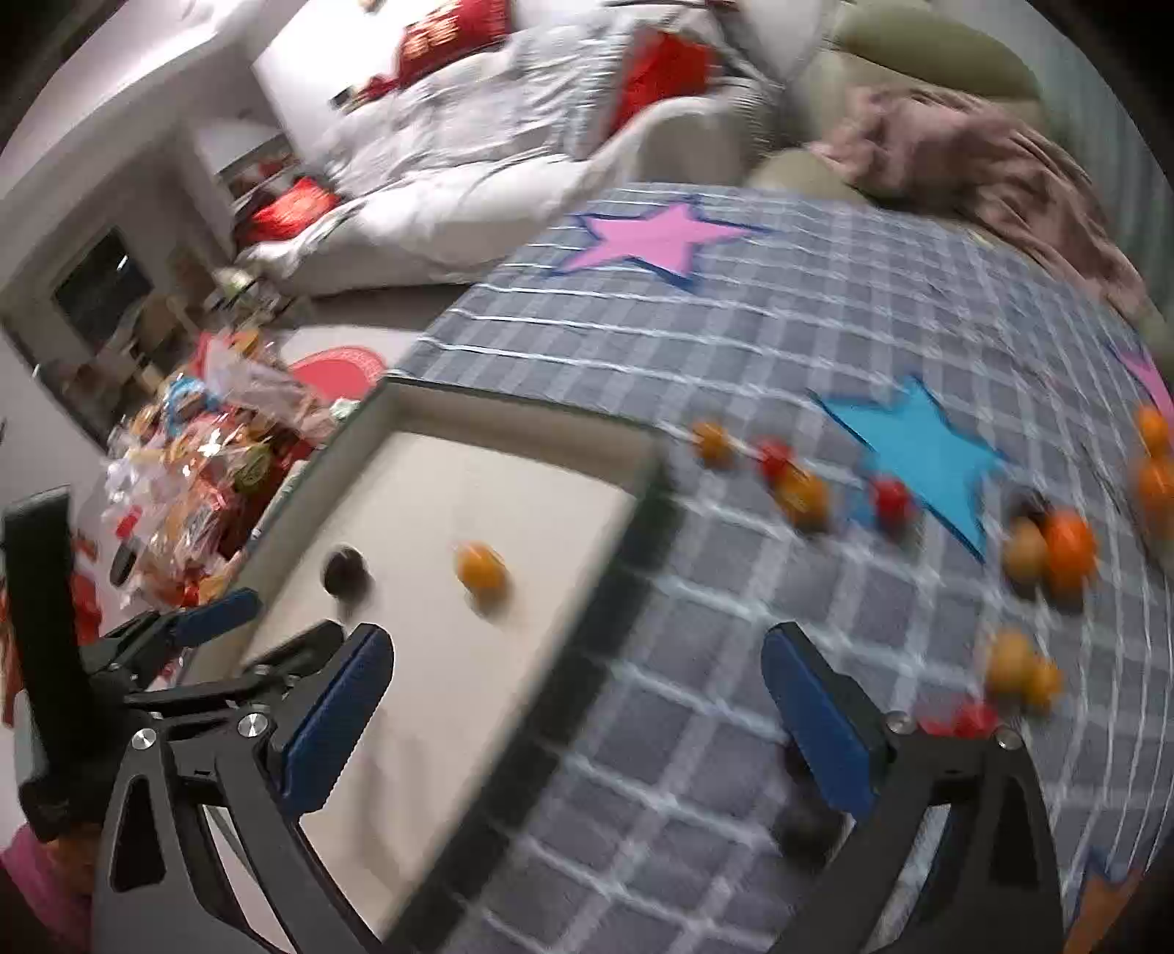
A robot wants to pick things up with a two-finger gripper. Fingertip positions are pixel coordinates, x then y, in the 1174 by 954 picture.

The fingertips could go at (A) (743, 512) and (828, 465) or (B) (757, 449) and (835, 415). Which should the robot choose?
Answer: A

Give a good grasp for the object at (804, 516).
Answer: [[762, 441], [816, 536]]

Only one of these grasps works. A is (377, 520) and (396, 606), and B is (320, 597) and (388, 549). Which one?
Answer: B

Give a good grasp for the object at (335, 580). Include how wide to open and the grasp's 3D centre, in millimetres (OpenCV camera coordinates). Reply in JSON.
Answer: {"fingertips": [[343, 543], [365, 626]], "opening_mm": 62, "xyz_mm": [-124, 45, 228]}

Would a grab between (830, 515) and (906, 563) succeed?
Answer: No

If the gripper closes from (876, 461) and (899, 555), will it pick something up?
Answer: Yes

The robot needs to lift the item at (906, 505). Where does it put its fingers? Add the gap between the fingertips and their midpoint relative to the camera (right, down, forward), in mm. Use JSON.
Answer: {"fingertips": [[852, 481], [923, 530]], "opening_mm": 44, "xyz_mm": [149, 2, 179]}

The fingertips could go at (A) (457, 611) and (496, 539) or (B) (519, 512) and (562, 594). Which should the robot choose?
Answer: A

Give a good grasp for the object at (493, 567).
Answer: [[458, 609], [519, 550]]

